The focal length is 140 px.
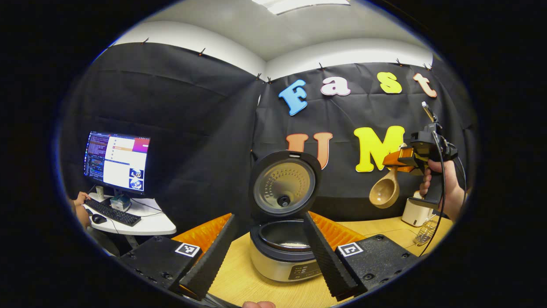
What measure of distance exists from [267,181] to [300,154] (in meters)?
0.123

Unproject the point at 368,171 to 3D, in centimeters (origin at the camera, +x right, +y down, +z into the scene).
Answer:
(52.0, 10.8, 62.7)

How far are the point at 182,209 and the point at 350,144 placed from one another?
111.6cm

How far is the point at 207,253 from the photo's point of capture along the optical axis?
0.202 feet

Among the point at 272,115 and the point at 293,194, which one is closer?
the point at 293,194

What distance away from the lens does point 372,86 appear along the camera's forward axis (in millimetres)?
665

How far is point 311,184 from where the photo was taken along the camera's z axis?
0.415 meters

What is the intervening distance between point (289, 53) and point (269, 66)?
442mm

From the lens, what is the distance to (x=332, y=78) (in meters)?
0.858

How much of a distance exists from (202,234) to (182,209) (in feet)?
2.743

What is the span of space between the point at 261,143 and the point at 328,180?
0.563m

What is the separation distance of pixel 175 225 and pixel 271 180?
2.581 feet

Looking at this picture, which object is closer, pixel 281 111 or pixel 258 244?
pixel 258 244

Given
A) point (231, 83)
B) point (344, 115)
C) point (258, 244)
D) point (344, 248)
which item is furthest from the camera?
point (231, 83)

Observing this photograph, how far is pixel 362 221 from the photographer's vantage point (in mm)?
589

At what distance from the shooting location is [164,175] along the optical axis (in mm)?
631

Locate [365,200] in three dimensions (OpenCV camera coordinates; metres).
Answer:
(0.505, 0.289, 0.601)

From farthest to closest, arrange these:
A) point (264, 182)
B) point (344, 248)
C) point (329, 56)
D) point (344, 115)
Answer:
point (329, 56) → point (344, 115) → point (264, 182) → point (344, 248)

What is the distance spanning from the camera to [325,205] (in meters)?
0.709

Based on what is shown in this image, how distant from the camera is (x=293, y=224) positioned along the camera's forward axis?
1.199ft

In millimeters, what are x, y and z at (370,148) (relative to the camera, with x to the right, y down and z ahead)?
(544, -40, 641)

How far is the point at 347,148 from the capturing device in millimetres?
725
